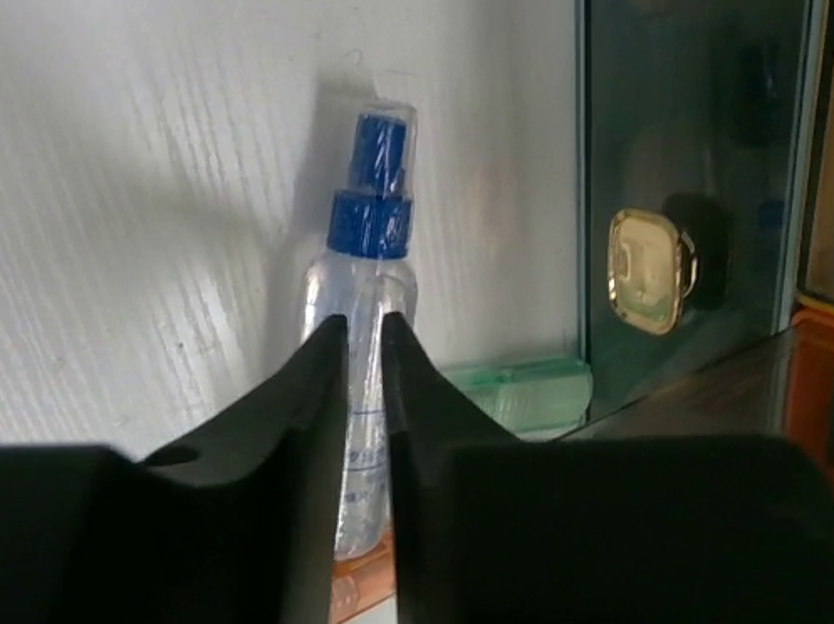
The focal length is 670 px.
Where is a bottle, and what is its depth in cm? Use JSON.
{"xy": [361, 279], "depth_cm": 17.8}
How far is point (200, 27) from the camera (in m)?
0.165
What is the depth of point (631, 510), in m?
0.031
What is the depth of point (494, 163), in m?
0.221
